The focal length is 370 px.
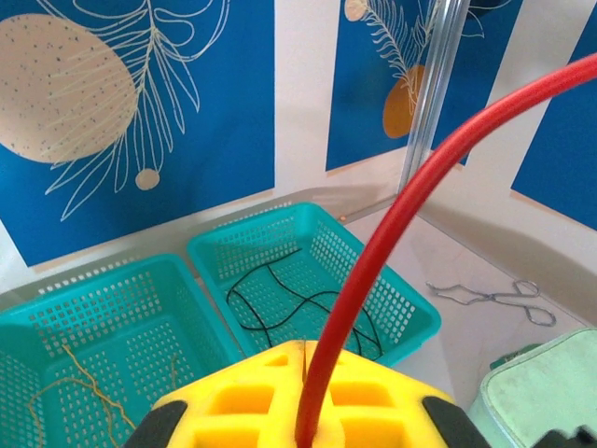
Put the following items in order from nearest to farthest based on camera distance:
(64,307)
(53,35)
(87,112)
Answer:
(53,35)
(87,112)
(64,307)

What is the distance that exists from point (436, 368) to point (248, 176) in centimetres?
44.3

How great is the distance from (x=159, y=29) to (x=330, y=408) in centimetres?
52.0

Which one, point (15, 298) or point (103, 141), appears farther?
point (15, 298)

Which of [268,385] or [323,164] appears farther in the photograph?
[323,164]

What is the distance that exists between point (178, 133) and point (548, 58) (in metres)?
0.63

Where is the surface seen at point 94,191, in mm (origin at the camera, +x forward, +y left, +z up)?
(522, 293, 45)

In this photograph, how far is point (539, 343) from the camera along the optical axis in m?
0.60

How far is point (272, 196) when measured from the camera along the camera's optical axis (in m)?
0.73

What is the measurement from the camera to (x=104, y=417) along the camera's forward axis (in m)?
0.48

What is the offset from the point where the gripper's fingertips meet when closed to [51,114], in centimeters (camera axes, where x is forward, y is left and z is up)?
(34.9, 30.3, 16.8)

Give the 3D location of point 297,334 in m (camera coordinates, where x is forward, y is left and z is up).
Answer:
(0.594, 0.003, -0.180)

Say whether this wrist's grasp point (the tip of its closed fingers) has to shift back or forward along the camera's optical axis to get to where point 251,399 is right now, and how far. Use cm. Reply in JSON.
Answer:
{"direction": "back", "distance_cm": 2.1}

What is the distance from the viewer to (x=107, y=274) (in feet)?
1.78

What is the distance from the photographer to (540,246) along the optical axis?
736 mm

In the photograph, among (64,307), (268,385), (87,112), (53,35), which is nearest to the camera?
(268,385)

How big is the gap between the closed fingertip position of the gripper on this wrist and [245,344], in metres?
0.39

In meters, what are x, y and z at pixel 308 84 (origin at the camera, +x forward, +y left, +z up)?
(0.635, -0.016, 0.241)

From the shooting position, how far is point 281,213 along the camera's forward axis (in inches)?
27.22

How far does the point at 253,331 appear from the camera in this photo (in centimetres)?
59.7

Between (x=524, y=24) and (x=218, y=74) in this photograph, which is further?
(x=524, y=24)

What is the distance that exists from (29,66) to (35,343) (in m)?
0.37

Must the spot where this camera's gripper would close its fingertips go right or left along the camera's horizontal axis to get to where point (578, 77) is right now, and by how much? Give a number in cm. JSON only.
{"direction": "right", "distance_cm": 4.0}

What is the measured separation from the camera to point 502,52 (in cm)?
68.2

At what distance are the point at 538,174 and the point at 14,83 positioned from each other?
2.732 feet

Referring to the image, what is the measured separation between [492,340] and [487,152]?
0.39 m

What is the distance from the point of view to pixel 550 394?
44.2 cm
